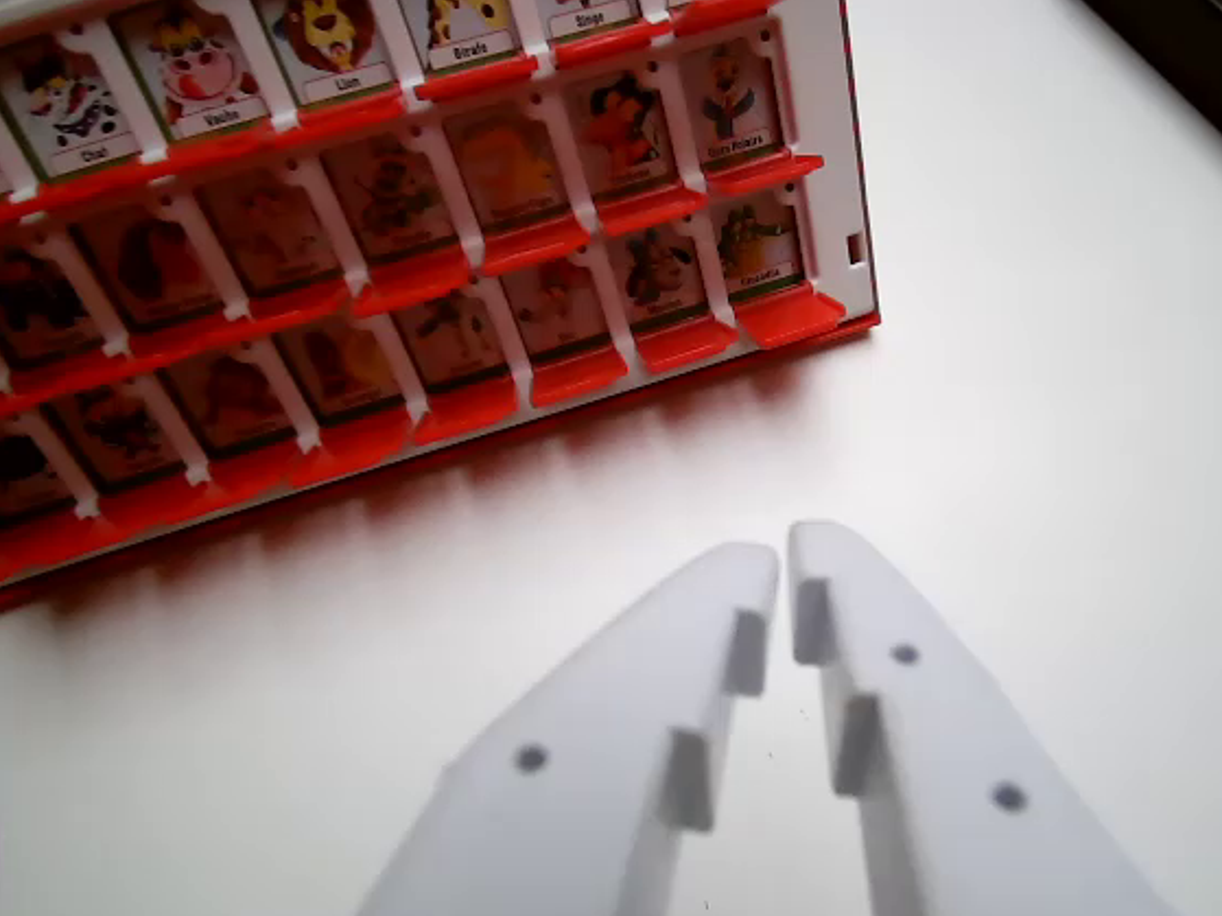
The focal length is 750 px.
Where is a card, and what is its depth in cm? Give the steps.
Position in the image: (313, 9)
Edge pixels: (276, 49), (370, 8)
Size in pixels = √((370 − 276)² + (49 − 8)²) = 103 px
Actual size ≈ 2.4 cm
Distance from the camera = focal length × actual size / size in pixels = 750 × 2.4 / 103 = 17.5 cm
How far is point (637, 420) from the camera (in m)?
0.24
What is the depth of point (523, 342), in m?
0.23
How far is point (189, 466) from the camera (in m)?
0.21
